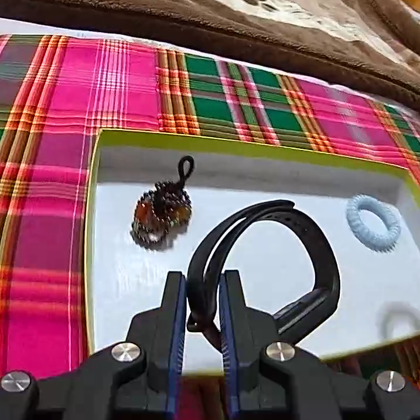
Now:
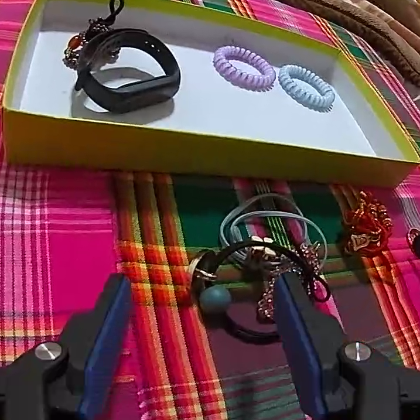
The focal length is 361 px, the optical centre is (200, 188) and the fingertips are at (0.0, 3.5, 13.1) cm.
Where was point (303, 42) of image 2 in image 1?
[371, 167]
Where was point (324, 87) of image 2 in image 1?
[390, 218]
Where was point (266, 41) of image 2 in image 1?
[335, 170]
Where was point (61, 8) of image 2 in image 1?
[121, 155]
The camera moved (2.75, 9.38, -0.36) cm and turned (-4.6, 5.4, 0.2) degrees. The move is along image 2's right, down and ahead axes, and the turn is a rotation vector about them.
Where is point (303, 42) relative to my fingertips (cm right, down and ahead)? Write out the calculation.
In image 1: (371, 167)
Lens distortion: too large to triangulate
Estimated depth ≈ 31.0 cm
Right of the camera ≈ 9.6 cm
Down from the camera ≈ -13.8 cm
Offset = (right, down, depth) − fingertips = (9.6, -13.8, 31.0) − (0.0, 3.5, 13.1) = (9.6, -17.3, 17.9) cm
Between the fingers? no
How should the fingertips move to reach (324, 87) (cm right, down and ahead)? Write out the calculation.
In image 1: (390, 218)
Lens distortion: too large to triangulate
Estimated depth ≈ 30.6 cm
Right of the camera ≈ 11.3 cm
Down from the camera ≈ -9.2 cm
Offset = (right, down, depth) − fingertips = (11.3, -9.2, 30.6) − (0.0, 3.5, 13.1) = (11.3, -12.7, 17.5) cm
Between the fingers? no
